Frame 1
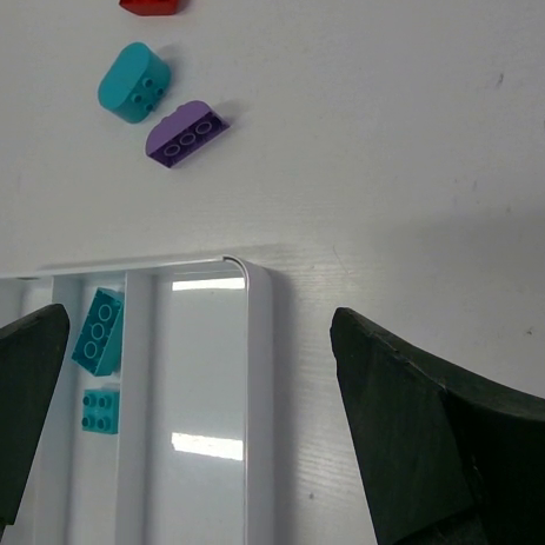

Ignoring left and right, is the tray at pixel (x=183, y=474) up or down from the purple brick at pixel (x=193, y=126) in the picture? down
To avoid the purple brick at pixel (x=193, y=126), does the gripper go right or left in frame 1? right
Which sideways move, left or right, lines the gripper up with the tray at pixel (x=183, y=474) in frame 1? left
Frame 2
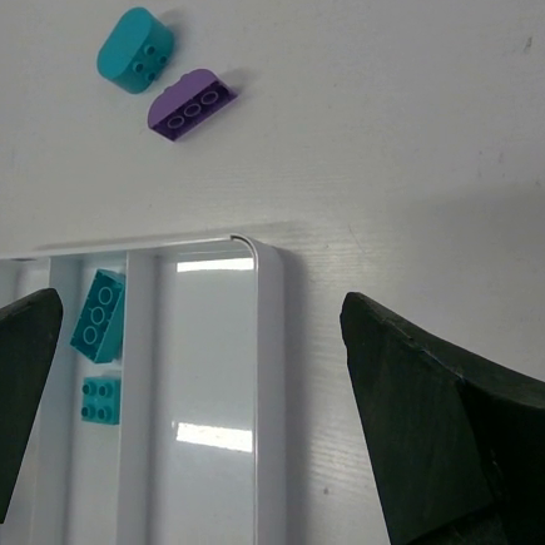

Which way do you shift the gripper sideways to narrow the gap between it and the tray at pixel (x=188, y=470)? left
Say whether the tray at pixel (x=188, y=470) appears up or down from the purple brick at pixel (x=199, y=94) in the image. down
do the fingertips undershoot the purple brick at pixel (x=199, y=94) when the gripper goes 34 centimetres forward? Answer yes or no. no
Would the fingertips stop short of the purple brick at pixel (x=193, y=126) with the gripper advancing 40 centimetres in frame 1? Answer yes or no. no
